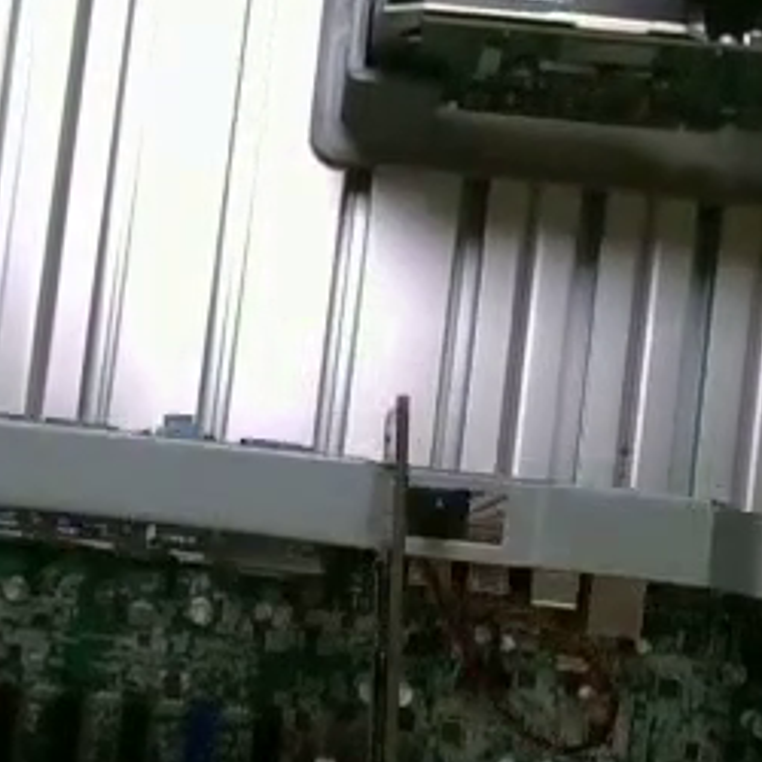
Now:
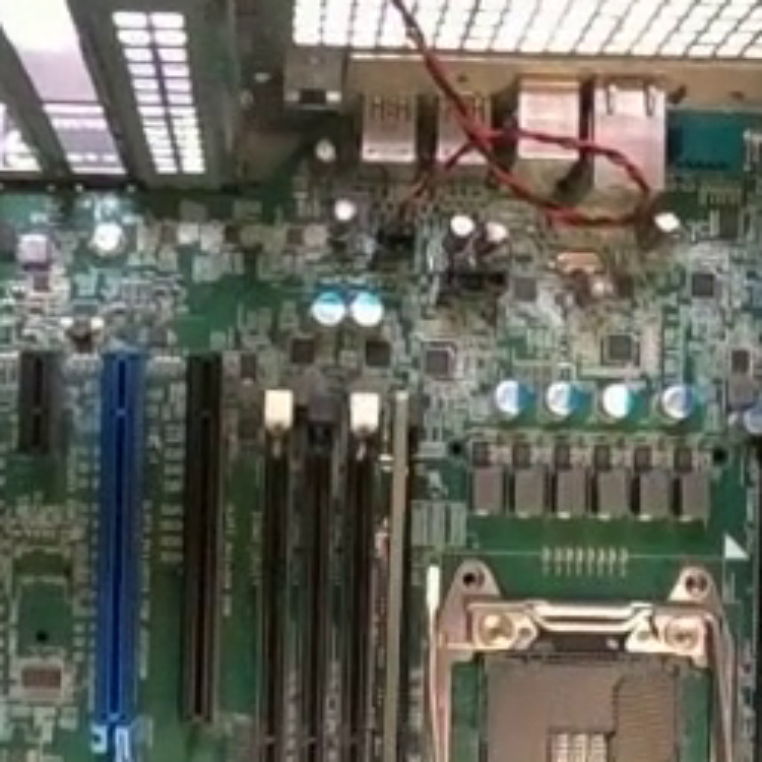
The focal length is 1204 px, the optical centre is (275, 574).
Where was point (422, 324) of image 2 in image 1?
[442, 700]
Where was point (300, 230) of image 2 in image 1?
[353, 617]
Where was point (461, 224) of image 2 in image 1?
[481, 631]
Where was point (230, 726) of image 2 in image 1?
out of view
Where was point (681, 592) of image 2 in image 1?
out of view
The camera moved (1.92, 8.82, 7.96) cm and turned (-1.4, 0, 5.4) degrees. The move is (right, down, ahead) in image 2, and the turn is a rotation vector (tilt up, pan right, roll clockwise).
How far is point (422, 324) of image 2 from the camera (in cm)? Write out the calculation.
Match in image 1: (442, 700)
Lens distortion: small
Corrected for the turn = (442, 700) rotated by (1.4, 0, -5.4) degrees = (451, 654)
Parallax in y = 654 - 324 = 330 px
Pixels from centre = 654 - 574 = 80 px
Depth = (focal length · move down - pixels from centre · move ahead) / parallax = (1204 · 8.82 - 80 · 7.96) / 330 = (10619.28 - 636.8) / 330 = 9982.48 / 330 = 30.2 cm
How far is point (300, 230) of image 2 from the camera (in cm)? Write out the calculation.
Match in image 1: (353, 617)
Lens distortion: small
Corrected for the turn = (353, 617) rotated by (1.4, 0, -5.4) degrees = (355, 580)
Parallax in y = 580 - 230 = 350 px
Pixels from centre = 580 - 574 = 6 px
Depth = (focal length · move down - pixels from centre · move ahead) / parallax = (1204 · 8.82 - 6 · 7.96) / 350 = (10619.28 - 47.76) / 350 = 10571.52 / 350 = 30.2 cm
